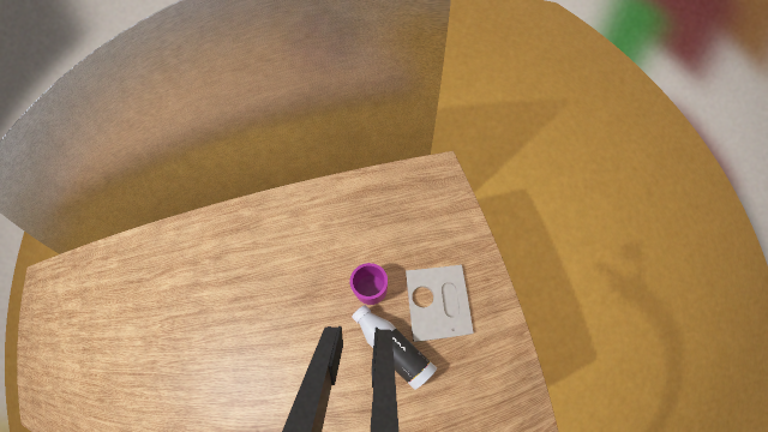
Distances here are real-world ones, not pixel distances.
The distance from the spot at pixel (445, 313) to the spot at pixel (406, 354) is 108 millimetres.
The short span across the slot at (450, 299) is 27 millimetres.
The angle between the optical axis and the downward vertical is 29°.
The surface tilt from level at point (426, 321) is 0°.
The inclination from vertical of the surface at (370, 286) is 90°.
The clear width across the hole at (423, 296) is 38 millimetres.
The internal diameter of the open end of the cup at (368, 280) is 51 millimetres.
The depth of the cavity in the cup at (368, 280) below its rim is 47 millimetres.
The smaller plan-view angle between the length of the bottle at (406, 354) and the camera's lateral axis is 47°.
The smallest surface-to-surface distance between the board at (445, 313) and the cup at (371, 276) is 35 millimetres.
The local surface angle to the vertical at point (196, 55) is 0°.
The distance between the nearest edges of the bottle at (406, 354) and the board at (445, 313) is 9 millimetres.
